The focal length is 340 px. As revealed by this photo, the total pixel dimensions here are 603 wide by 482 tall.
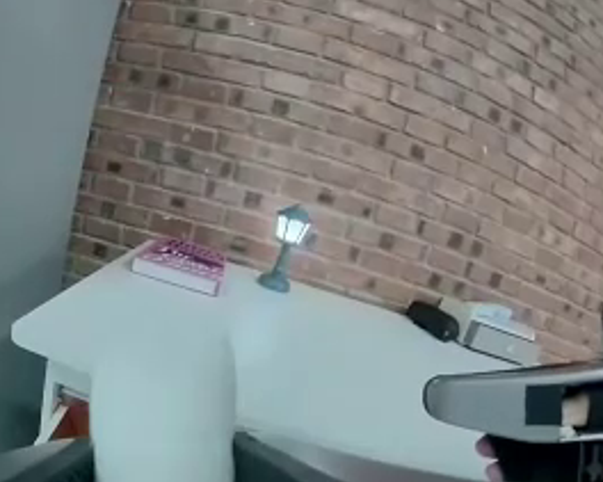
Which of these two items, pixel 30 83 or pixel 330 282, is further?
pixel 330 282

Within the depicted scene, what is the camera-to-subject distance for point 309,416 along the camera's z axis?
337mm

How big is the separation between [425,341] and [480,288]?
35.3 centimetres

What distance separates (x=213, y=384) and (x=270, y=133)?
2.697 feet

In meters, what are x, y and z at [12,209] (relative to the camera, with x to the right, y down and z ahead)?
(-0.466, -0.066, 0.437)

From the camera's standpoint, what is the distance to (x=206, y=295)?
570mm

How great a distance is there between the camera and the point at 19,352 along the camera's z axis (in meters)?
0.552

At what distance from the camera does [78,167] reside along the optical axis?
68.3 centimetres

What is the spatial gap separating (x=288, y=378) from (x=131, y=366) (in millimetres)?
353

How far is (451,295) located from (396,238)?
0.792 feet

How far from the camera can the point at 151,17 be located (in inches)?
29.28

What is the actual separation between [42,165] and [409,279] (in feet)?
3.032

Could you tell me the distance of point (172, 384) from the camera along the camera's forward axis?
7.7 cm

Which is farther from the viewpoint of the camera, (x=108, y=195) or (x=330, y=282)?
(x=330, y=282)

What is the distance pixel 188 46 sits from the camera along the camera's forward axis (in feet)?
2.544

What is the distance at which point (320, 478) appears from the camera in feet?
0.210

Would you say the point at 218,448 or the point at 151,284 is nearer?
the point at 218,448

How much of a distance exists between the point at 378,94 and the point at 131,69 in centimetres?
61.4

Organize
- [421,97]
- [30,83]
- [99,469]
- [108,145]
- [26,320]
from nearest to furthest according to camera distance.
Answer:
[99,469], [26,320], [30,83], [108,145], [421,97]

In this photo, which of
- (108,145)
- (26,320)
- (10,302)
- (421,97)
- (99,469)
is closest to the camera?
(99,469)

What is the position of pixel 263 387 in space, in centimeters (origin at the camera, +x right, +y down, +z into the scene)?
(-3.4, 15.7, 36.0)

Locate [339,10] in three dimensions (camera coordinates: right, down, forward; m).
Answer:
(0.129, -0.570, 0.836)

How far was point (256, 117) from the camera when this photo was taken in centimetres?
83.6
